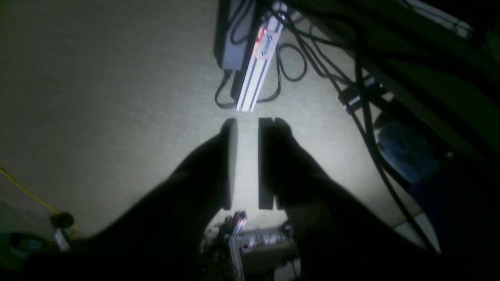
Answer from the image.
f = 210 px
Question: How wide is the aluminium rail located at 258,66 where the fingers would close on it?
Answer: roughly 54 mm

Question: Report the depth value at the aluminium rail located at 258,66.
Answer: roughly 575 mm

